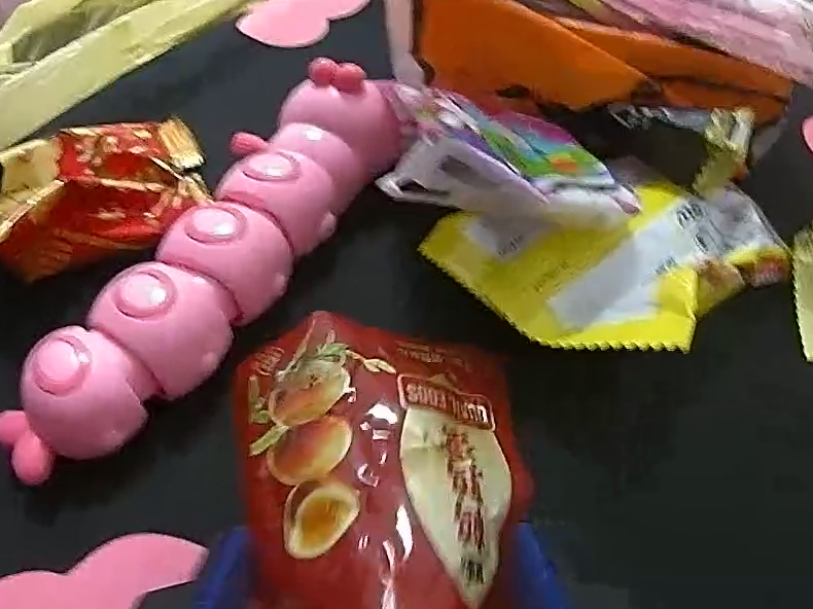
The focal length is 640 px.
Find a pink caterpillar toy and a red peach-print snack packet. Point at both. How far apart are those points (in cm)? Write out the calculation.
Pink caterpillar toy: pixel (195, 260), depth ~ 14.5 cm
Red peach-print snack packet: pixel (379, 466), depth ~ 11.3 cm
Offset in the image plane ~ 6.2 cm
Depth offset = 14.5 - 11.3 = 3.2 cm
Straight-line distance = sqrt(offset in the image plane**2 + depth offset**2) = sqrt(6.2**2 + 3.2**2) = 7.0 cm
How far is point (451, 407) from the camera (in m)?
0.127
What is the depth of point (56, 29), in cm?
38.4
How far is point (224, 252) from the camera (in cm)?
14.5
